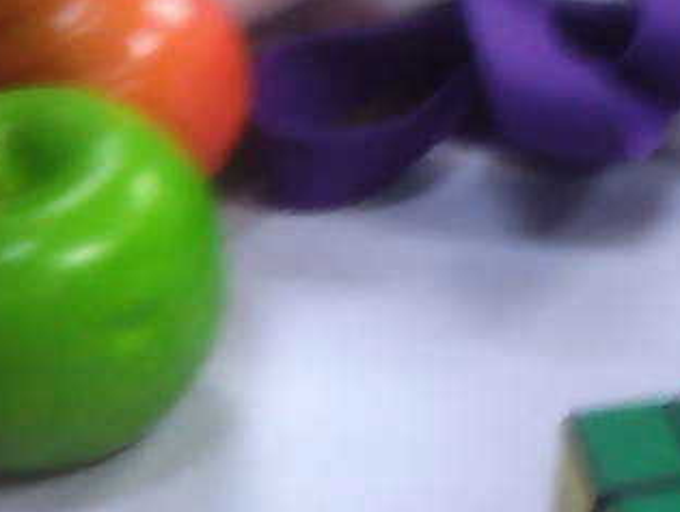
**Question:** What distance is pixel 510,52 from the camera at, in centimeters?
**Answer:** around 25.9 centimeters

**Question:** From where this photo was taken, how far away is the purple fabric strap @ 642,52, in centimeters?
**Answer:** around 27.9 centimeters

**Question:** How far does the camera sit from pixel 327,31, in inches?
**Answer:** around 11.5 inches

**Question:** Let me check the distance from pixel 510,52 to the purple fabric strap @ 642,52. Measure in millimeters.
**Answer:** around 48 millimeters

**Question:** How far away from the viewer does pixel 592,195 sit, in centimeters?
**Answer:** around 31.0 centimeters

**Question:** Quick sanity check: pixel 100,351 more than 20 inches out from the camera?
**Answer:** no

